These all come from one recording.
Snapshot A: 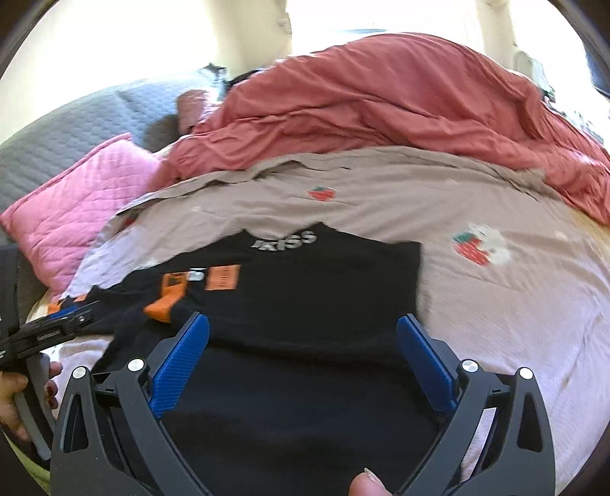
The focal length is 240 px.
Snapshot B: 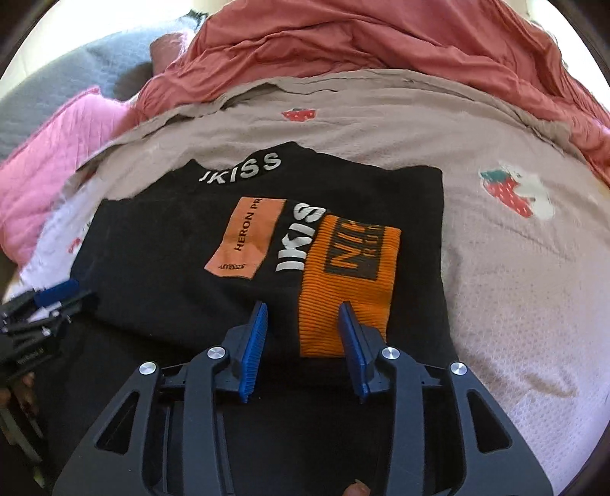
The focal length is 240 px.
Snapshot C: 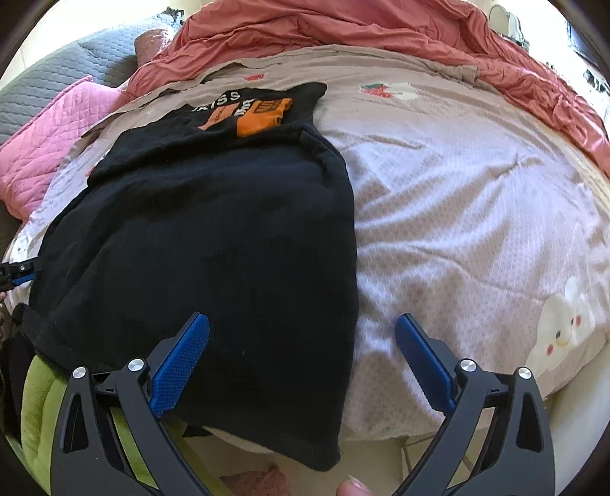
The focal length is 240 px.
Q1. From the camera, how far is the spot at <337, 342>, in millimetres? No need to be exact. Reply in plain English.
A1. Close to 104 mm.

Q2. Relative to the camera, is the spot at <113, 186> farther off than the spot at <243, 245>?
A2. yes

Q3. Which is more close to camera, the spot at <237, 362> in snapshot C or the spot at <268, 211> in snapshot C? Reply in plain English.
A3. the spot at <237, 362> in snapshot C

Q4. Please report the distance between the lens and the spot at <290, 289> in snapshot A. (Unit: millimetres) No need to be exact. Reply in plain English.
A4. Its depth is about 280 mm.

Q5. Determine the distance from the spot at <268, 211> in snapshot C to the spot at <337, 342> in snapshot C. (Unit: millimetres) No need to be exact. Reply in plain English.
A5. I get 85 mm.

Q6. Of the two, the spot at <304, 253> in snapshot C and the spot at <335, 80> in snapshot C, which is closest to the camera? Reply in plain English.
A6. The spot at <304, 253> in snapshot C is closer to the camera.

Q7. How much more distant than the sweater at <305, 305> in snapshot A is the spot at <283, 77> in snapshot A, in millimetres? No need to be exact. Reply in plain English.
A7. The spot at <283, 77> in snapshot A is 253 mm farther back.

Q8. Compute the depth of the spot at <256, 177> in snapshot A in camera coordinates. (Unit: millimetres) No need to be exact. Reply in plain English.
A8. I'd estimate 584 mm.

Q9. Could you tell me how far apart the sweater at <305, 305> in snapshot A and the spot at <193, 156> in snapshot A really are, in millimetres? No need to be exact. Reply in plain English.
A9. My estimate is 647 mm.

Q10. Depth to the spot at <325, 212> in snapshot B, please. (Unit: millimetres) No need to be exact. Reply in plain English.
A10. The camera is 152 mm from the spot at <325, 212> in snapshot B.

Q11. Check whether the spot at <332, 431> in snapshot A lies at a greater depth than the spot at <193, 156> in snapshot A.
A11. no

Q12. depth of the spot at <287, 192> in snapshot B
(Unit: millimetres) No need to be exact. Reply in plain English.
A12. That's 192 mm.

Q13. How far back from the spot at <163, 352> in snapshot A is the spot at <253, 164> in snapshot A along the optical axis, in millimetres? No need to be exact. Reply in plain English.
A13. The gap is 518 mm.

